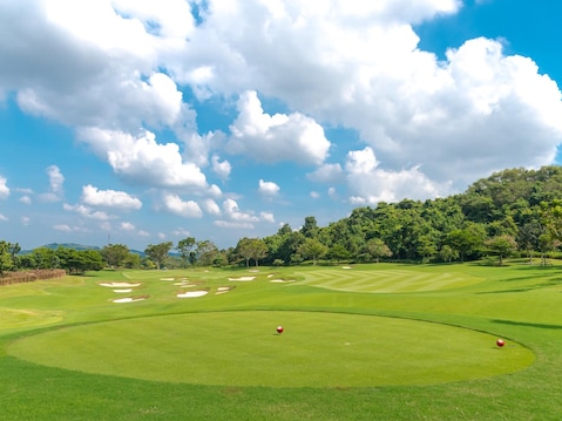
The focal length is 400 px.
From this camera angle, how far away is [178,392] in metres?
8.69

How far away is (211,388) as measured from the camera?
880 cm

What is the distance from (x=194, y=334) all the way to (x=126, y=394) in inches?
266

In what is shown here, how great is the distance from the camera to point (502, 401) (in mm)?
7561

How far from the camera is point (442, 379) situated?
9.00 metres

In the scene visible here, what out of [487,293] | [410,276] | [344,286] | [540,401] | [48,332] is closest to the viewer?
[540,401]

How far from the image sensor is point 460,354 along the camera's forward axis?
11247 mm

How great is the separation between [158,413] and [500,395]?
265 inches

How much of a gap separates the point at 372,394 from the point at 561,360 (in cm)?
626

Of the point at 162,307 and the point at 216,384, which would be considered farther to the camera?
the point at 162,307

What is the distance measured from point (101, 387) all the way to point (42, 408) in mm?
1246

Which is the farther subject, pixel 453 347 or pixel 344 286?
pixel 344 286

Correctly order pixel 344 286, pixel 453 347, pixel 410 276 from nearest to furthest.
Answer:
pixel 453 347 → pixel 344 286 → pixel 410 276

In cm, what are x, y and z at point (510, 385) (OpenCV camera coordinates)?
(508, 386, 851)

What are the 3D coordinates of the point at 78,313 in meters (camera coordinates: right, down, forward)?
(-14.62, 7.49, 29.67)

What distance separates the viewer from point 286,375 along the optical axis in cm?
966

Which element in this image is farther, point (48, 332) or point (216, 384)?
point (48, 332)

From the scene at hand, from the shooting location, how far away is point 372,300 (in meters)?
27.5

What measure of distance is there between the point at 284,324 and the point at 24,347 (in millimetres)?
9541

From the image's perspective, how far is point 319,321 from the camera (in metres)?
17.6

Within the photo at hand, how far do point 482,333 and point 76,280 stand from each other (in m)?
66.4

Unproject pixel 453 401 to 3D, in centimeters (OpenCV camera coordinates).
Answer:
(337, 373, 760)

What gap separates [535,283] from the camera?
40310 mm
